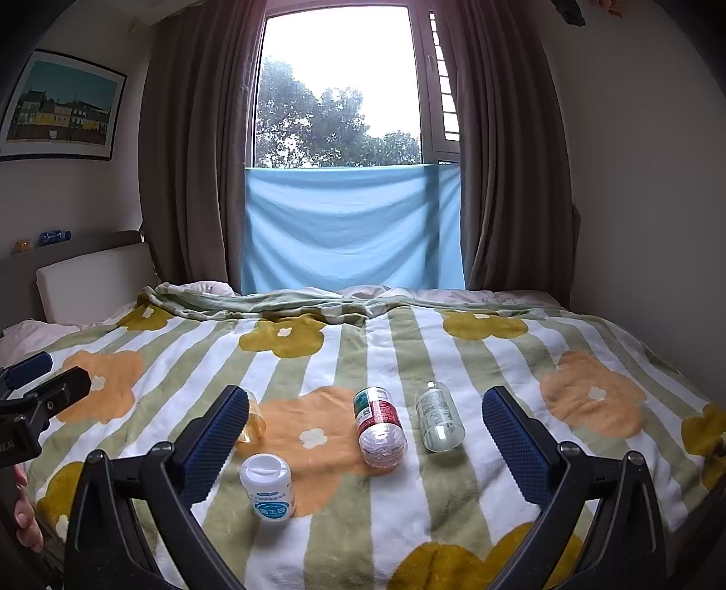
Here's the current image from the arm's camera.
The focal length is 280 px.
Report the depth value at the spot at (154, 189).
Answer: 97.7 centimeters
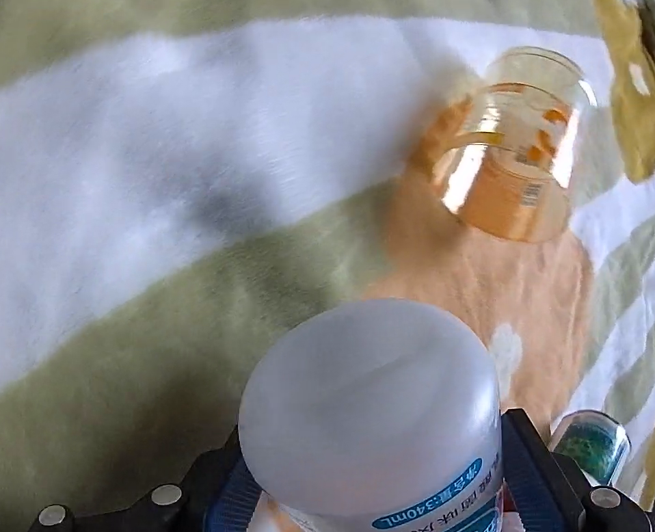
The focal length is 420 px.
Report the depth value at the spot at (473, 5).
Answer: 18.8 centimeters
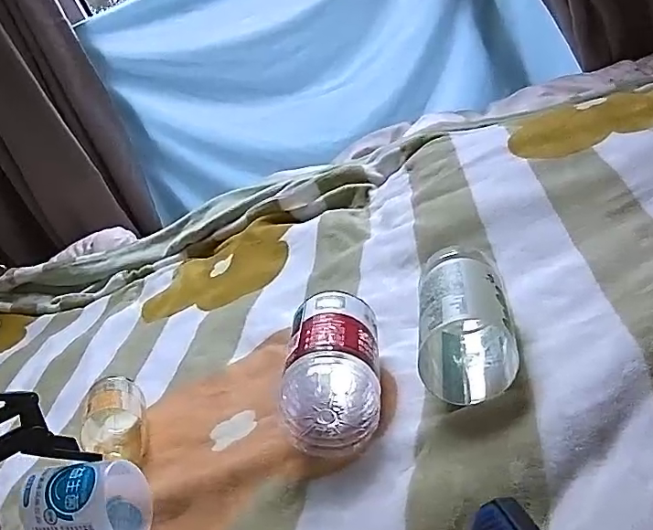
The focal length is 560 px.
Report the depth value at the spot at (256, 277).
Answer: 72.9 centimeters
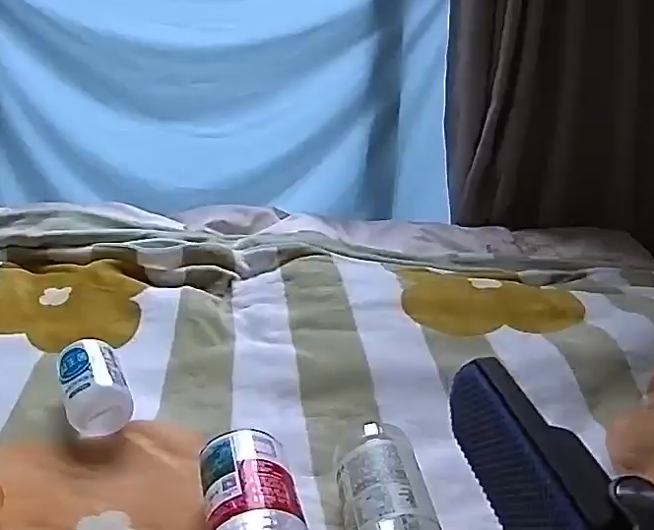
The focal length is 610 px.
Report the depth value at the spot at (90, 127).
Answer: 121.8 centimeters
